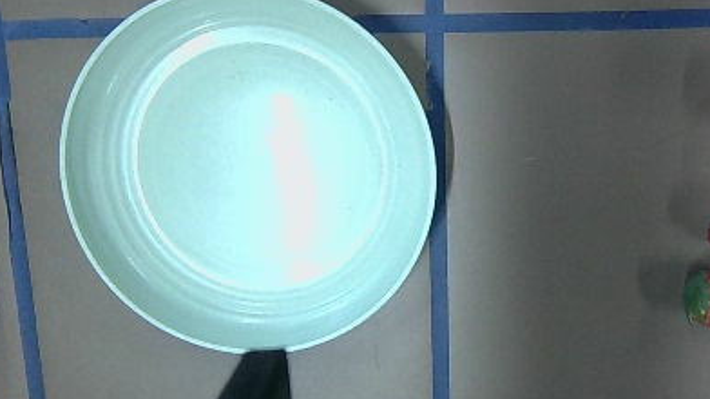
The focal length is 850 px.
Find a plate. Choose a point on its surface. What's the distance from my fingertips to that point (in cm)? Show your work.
Where the fingertips would meet: pixel (542, 373), depth ≈ 15.9 cm
Plate: pixel (247, 156), depth ≈ 46.0 cm
Forward = object depth − fingertip depth = 46.0 − 15.9 = 30.1 cm
Right of the fingertips ≈ -13.9 cm
Down from the fingertips ≈ -4.4 cm
Distance = √(forward² + right² + down²) = √(30.1² + (-13.9)² + (-4.4)²) = 33.4 cm
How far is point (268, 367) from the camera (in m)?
0.135
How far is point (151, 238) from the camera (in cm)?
46.8
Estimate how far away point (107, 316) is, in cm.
48.7
